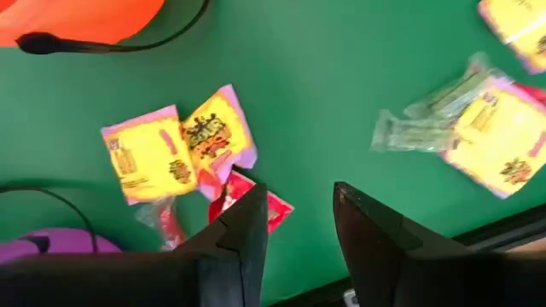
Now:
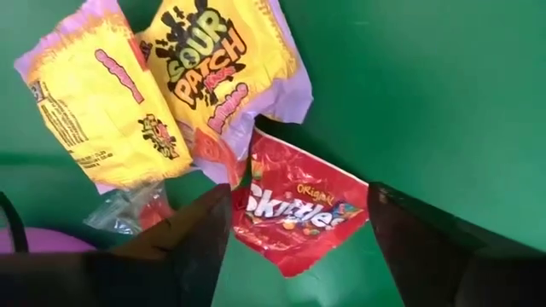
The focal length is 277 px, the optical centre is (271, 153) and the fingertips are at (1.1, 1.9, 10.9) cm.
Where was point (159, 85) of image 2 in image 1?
[187, 147]
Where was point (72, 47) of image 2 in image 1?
[146, 126]
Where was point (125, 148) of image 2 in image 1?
[157, 177]
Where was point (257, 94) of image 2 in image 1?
[234, 154]
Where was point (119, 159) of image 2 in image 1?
[151, 183]
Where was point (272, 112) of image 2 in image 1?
[239, 163]
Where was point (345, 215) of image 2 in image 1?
[271, 217]
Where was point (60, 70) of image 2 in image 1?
[133, 135]
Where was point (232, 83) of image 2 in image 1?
[224, 149]
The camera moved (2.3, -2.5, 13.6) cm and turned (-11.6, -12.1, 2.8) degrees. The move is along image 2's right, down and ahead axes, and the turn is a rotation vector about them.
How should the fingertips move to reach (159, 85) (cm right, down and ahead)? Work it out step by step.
Same point in image 1: (187, 147)
Lens distortion: small
With the camera's turn undone = (187, 147) rotated by (11.6, 12.1, -2.8) degrees = (245, 94)
Shift in x = 245 - 159 = 86 px
Pixels from centre = 245 - 271 = -26 px
Depth = (focal length * move right - pixels from centre * move ahead) / shift = (277 * 2.3 - (-26) * 13.6) / 86 = (637.1 - (-353.6)) / 86 = 990.7 / 86 = 11.5 cm
Right of the camera = (x - centre x) * depth / focal length = (159 - 271) * 11.5 / 277 = -4.6 cm
Down from the camera = (y - centre y) * depth / focal length = (85 - 153) * 11.5 / 277 = -2.8 cm
From the fingertips = (right, down, depth) - fingertips = (-4.6, -2.8, 11.5) - (1.1, 1.9, 10.9) = (-5.7, -4.7, 0.6) cm
Is that point where the fingertips would close? no
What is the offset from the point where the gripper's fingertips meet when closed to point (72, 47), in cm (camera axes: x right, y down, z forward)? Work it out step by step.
Same point in image 1: (146, 126)
Lens distortion: small
With the camera's turn undone = (146, 126) rotated by (11.6, 12.1, -2.8) degrees = (206, 76)
Shift in x = 206 - 72 = 134 px
Pixels from centre = 206 - 271 = -65 px
Depth = (focal length * move right - pixels from centre * move ahead) / shift = (277 * 2.3 - (-65) * 13.6) / 134 = (637.1 - (-884)) / 134 = 1521.1 / 134 = 11.4 cm
Right of the camera = (x - centre x) * depth / focal length = (72 - 271) * 11.4 / 277 = -8.2 cm
Down from the camera = (y - centre y) * depth / focal length = (47 - 153) * 11.4 / 277 = -4.4 cm
From the fingertips = (right, down, depth) - fingertips = (-8.2, -4.4, 11.4) - (1.1, 1.9, 10.9) = (-9.3, -6.3, 0.5) cm
Is that point where the fingertips would close? no
